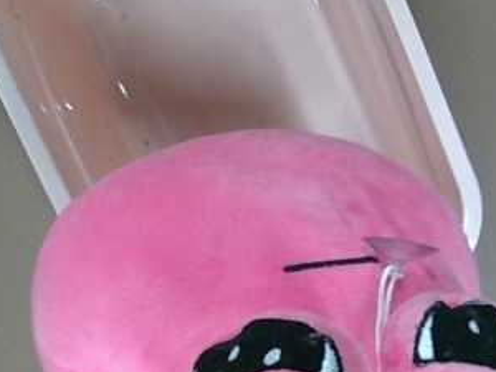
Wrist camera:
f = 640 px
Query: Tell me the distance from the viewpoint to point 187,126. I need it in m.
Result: Approximately 0.519 m.
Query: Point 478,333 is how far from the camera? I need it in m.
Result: Approximately 0.168 m.
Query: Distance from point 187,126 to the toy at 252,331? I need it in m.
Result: Approximately 0.358 m.
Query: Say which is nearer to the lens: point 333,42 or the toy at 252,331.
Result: The toy at 252,331.
